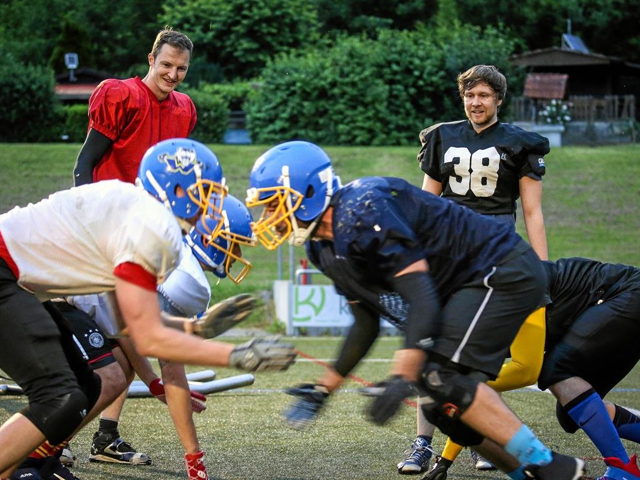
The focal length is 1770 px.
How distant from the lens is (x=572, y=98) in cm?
6147

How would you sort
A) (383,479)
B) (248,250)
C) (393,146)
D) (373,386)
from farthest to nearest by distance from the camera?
(393,146), (248,250), (383,479), (373,386)

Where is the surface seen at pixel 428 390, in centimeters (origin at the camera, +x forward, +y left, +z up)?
(589, -36, -50)

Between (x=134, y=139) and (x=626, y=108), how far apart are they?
54276 mm

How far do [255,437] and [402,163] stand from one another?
3569 cm

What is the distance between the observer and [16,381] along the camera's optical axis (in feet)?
19.7

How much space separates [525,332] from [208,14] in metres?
69.4

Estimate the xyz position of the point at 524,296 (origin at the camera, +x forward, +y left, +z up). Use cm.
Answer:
(619, -72, -20)

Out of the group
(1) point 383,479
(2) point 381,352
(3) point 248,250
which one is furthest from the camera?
(3) point 248,250

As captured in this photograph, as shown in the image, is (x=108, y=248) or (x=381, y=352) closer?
(x=108, y=248)

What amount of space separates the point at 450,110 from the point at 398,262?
47659mm

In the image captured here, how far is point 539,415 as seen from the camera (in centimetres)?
1111

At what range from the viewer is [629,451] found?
9.10 m

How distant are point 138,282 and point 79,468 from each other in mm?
2851

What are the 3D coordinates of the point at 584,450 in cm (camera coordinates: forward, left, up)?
(901, -135, -107)

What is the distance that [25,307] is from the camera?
5.93m

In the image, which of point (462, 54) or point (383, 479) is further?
point (462, 54)

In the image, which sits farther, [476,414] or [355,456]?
[355,456]

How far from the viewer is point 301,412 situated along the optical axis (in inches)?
245

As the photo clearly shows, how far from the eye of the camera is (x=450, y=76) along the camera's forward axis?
176 ft

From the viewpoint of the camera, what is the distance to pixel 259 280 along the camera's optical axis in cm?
2912

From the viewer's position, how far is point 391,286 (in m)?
5.92

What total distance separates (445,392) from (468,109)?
3584 mm
